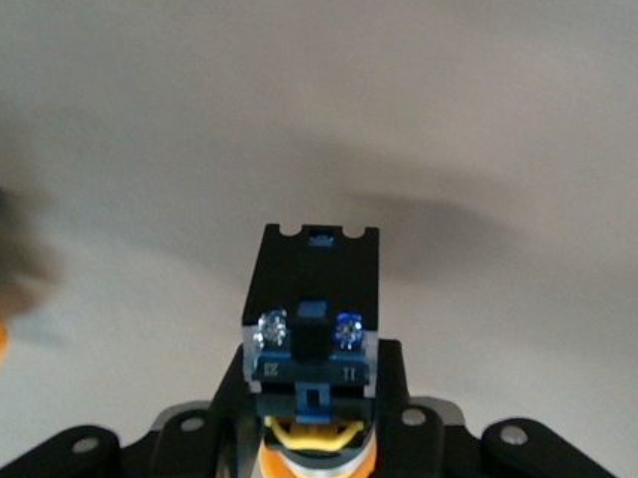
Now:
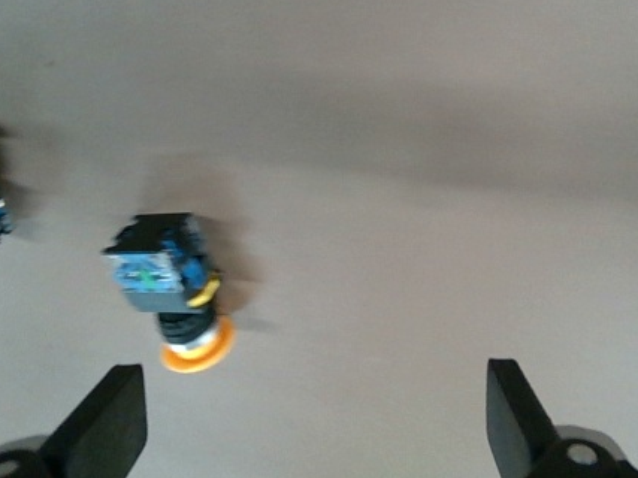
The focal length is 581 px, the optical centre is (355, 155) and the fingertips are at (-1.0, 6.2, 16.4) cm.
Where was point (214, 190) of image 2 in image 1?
[6, 146]
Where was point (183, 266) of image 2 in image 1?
out of view
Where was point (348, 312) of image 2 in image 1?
[167, 338]
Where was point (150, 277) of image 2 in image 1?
out of view
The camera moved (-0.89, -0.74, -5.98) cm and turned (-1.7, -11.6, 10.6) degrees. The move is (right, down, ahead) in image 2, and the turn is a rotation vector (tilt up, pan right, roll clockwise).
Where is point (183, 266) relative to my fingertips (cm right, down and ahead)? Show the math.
Match in image 1: out of view, so can't triangulate
Estimated depth ≈ 26.7 cm
Right of the camera = (x - centre x) × depth / focal length = (183 - 355) × 26.7 / 581 = -7.9 cm
Down from the camera = (y - centre y) × depth / focal length = (266 - 155) × 26.7 / 581 = 5.1 cm
From the fingertips = (right, down, depth) - fingertips = (-7.9, 5.1, 26.7) - (-1.0, 6.2, 16.4) = (-6.9, -1.1, 10.3) cm
If I closed now, would that point be between the fingertips? no
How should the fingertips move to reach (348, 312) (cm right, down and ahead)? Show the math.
Match in image 1: (167, 338)
Lens distortion: small
Corrected for the turn = (167, 338) rotated by (1.7, 11.6, -10.6) degrees = (324, 332)
Parallax in x = 324 - 348 = -24 px
Pixels from centre = 324 - 355 = -31 px
Depth = (focal length × move right - pixels from centre × move ahead) / parallax = (581 × (-0.89) - (-31) × (-5.98)) / (-24) = (-517.09 - 185.38) / (-24) = -702.47 / (-24) = 29.3 cm
Right of the camera = (x - centre x) × depth / focal length = (348 - 355) × 29.3 / 581 = -0.4 cm
Down from the camera = (y - centre y) × depth / focal length = (312 - 155) × 29.3 / 581 = 7.9 cm
From the fingertips = (right, down, depth) - fingertips = (-0.4, 7.9, 29.3) - (-1.0, 6.2, 16.4) = (0.6, 1.7, 12.9) cm
If I closed now, would that point be between the fingertips? no
